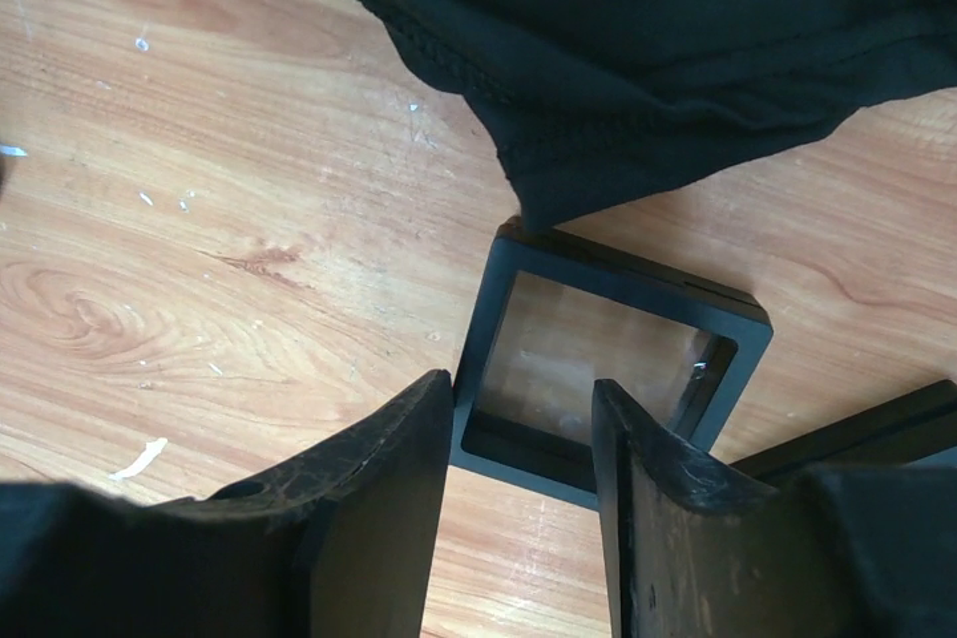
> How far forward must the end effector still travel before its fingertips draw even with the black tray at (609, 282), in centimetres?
1.5 cm
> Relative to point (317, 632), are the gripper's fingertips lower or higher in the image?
Higher
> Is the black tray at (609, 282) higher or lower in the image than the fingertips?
Higher
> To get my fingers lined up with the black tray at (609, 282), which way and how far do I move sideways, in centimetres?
Right 2.3 cm
